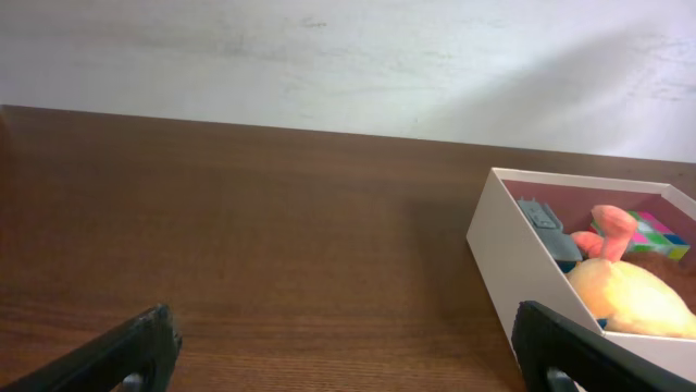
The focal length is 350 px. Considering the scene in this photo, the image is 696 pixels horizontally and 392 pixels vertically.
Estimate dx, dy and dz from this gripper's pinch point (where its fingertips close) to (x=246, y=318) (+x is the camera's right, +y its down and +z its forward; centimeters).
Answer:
(-8.2, 6.5, 19.0)

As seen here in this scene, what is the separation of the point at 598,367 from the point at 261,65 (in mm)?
573

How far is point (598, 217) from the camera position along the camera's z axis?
316 millimetres

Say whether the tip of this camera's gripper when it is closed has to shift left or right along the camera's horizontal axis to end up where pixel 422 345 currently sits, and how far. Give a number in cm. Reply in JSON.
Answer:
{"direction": "right", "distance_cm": 5.9}

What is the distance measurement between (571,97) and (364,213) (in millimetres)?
438

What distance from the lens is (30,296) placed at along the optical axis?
0.919ft

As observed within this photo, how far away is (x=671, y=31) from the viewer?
539mm

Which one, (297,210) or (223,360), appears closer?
(223,360)

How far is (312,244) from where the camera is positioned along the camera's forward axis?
36.8 centimetres

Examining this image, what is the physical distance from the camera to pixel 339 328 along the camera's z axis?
28.6cm

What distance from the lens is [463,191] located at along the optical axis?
491 millimetres

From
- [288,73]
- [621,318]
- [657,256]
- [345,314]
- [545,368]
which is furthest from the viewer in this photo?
[288,73]

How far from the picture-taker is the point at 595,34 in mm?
538

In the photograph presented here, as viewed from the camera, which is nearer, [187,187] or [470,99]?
[187,187]

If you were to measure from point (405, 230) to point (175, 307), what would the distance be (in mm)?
242

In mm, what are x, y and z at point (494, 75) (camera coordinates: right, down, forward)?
(235, -197, 570)

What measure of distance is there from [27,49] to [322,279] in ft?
1.926

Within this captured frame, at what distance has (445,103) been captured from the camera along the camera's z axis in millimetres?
595

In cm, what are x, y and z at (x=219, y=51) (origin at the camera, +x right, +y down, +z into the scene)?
(-20.0, -22.3, 54.0)

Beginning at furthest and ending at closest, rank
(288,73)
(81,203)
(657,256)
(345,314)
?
(288,73), (81,203), (657,256), (345,314)

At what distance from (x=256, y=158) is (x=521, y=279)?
1.229 ft

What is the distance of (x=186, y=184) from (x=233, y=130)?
175 millimetres

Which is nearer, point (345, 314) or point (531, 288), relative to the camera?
point (531, 288)

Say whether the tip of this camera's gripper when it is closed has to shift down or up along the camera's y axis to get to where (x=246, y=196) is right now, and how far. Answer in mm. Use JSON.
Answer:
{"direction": "up", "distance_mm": 34}

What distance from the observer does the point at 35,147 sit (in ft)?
1.539

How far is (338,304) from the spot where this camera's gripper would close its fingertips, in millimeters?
219

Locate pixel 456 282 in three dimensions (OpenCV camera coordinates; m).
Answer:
(0.104, 0.083, 0.344)
